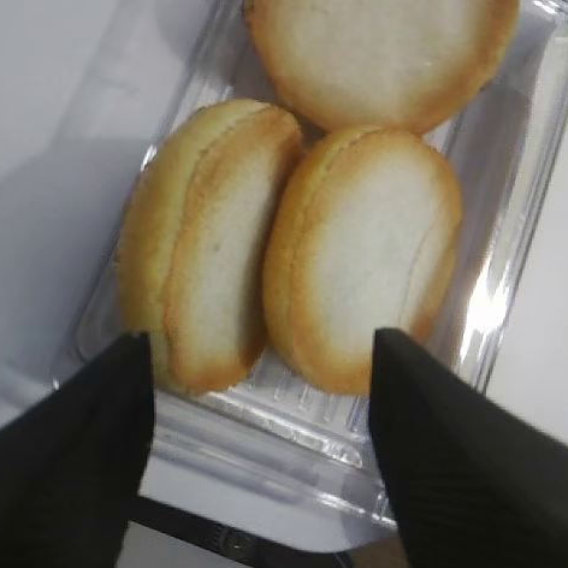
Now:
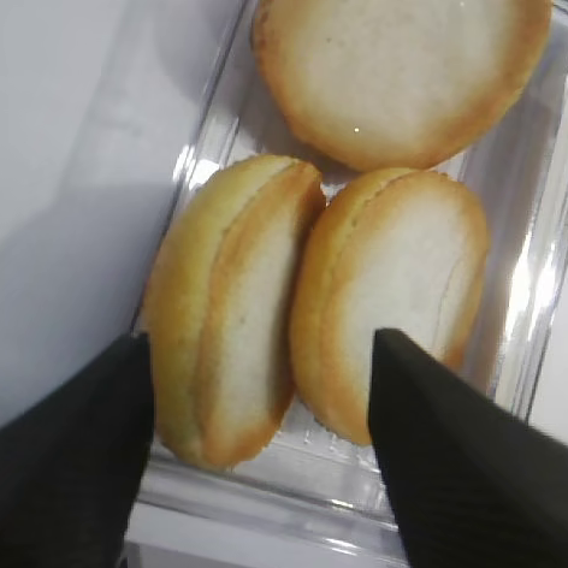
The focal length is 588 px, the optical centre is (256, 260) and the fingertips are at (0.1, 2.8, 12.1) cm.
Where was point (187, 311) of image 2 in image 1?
[163, 223]
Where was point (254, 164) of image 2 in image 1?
[235, 102]
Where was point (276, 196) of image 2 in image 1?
[254, 134]
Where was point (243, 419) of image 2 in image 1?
[212, 346]
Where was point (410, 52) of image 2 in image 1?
[391, 24]
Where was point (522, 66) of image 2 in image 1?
[495, 43]
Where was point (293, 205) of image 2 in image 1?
[271, 149]
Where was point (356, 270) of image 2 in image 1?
[329, 213]
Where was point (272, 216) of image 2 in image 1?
[250, 152]
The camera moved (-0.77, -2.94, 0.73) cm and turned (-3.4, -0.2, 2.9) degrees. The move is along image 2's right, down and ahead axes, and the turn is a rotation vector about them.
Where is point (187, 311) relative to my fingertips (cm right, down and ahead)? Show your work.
Match in image 1: (163, 223)
Lens distortion: small
With the camera's turn undone = (163, 223) rotated by (3.4, 0.2, -2.9) degrees = (162, 193)
Disparity in y = 193 - 311 = -118 px
Pixels from centre = 193 - 260 = -67 px
Depth = (focal length * move down - pixels from centre * move ahead) / disparity = (588 * (-2.94) - (-67) * 0.73) / (-118) = (-1728.72 - (-48.91)) / (-118) = -1679.81 / (-118) = 14.2 cm
Right of the camera = (x - centre x) * depth / focal length = (187 - 256) * 14.2 / 588 = -1.7 cm
Down from the camera = (y - centre y) * depth / focal length = (311 - 260) * 14.2 / 588 = 1.2 cm
Offset = (right, down, depth) - fingertips = (-1.7, 1.2, 14.2) - (0.1, 2.8, 12.1) = (-1.8, -1.6, 2.1) cm
Between the fingers? no
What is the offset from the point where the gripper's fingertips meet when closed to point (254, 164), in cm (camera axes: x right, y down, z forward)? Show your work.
Match in image 1: (235, 102)
Lens distortion: small
With the camera's turn undone = (235, 102) rotated by (3.4, 0.2, -2.9) degrees = (228, 65)
Disparity in y = 65 - 164 = -99 px
Pixels from centre = 65 - 260 = -195 px
Depth = (focal length * move down - pixels from centre * move ahead) / disparity = (588 * (-2.94) - (-195) * 0.73) / (-99) = (-1728.72 - (-142.35)) / (-99) = -1586.37 / (-99) = 16.0 cm
Right of the camera = (x - centre x) * depth / focal length = (254 - 256) * 16.0 / 588 = -0.1 cm
Down from the camera = (y - centre y) * depth / focal length = (164 - 260) * 16.0 / 588 = -2.6 cm
Offset = (right, down, depth) - fingertips = (-0.1, -2.6, 16.0) - (0.1, 2.8, 12.1) = (-0.2, -5.4, 3.9) cm
Between the fingers? no
